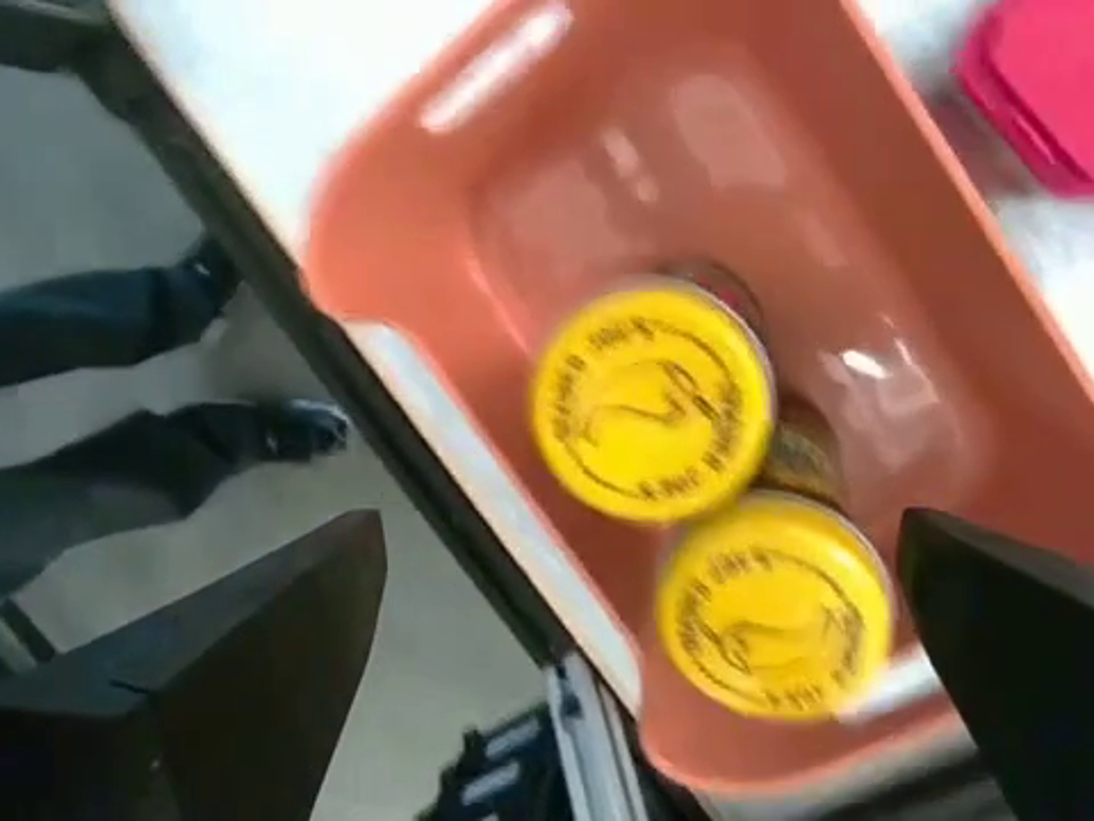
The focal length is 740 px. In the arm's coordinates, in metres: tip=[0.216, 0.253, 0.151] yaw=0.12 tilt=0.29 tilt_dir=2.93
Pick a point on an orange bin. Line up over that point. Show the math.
Orange bin: pixel (520, 252)
Where the gripper would land: (689, 446)
Offset right in the image ≈ -0.075 m
Offset up in the image ≈ 0.033 m
Image right, in the arm's axes = (cos(yaw), sin(yaw)) = (cos(0.12), sin(0.12)) = (0.993, 0.120)
Image up, in the arm's axes = (-sin(yaw), cos(yaw)) = (-0.120, 0.993)
Move = offset right · image right + offset up · image up = -0.075 · (0.993, 0.120) + 0.033 · (-0.120, 0.993) = (-0.078, 0.024) m
Goal = tip + move = (0.216, 0.253) + (-0.078, 0.024) = (0.138, 0.277) m
Length of the move = √((-0.078)² + 0.024²) = 0.082 m
Lined up to begin with (within 0.02 m)? 0.082 ≥ 0.02, so no
